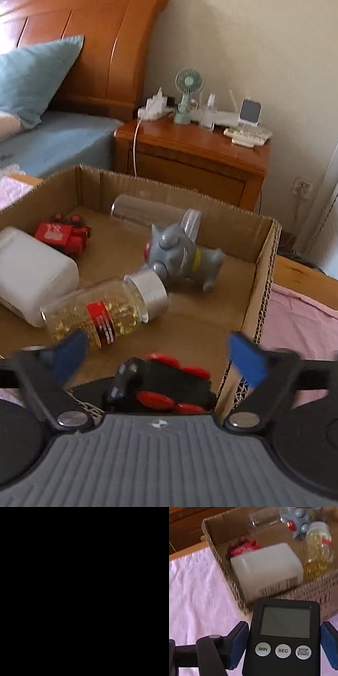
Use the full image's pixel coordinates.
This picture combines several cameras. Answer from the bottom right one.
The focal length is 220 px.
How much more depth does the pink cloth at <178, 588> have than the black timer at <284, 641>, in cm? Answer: The range offset of the pink cloth at <178, 588> beyond the black timer at <284, 641> is 23.7 cm.
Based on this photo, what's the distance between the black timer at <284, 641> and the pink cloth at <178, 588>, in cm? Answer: The estimated distance from the pink cloth at <178, 588> to the black timer at <284, 641> is 28.3 cm.
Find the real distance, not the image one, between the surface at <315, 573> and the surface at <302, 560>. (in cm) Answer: The distance of the surface at <315, 573> from the surface at <302, 560> is about 6.5 cm.
